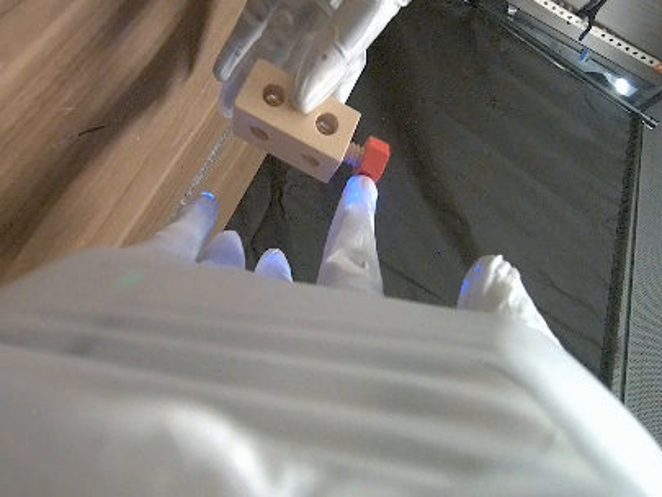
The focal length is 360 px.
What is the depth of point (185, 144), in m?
0.339
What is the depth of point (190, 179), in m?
0.392
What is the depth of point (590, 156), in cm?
91.9
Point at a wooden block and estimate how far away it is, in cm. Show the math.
Location: (306, 139)
Endpoints: (241, 92), (346, 150)
Apparent size = √((346 - 241)² + (150 - 92)²) = 120 px
Real size ≈ 6.5 cm
Depth = focal length · real size / apparent size = 360 · 6.5 / 120 = 19.5 cm
